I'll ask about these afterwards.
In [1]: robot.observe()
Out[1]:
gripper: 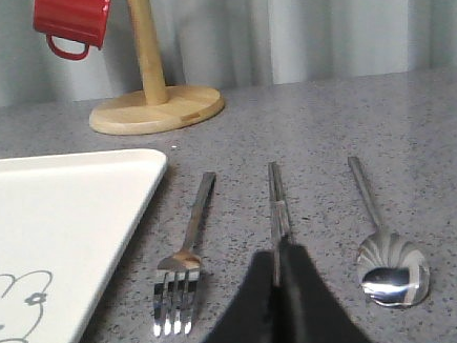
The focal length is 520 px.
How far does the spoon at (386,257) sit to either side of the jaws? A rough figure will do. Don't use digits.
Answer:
Six centimetres right.
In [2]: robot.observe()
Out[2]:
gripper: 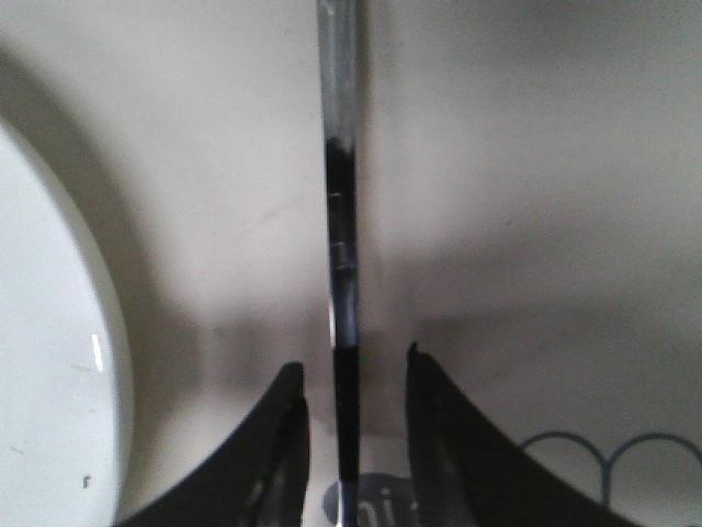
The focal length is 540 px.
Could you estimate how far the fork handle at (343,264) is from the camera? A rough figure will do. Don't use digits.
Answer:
Thirteen centimetres.
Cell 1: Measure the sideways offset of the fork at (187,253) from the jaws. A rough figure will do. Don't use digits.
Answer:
Five centimetres left.
